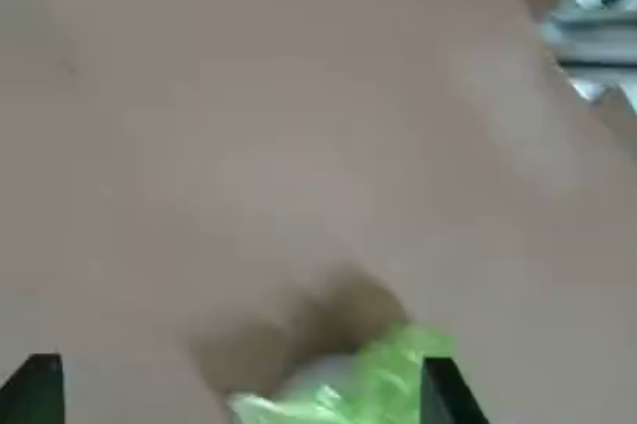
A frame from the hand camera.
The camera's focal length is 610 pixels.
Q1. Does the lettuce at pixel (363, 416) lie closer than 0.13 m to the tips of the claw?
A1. Nope.

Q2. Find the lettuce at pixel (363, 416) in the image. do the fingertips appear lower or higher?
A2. Higher.

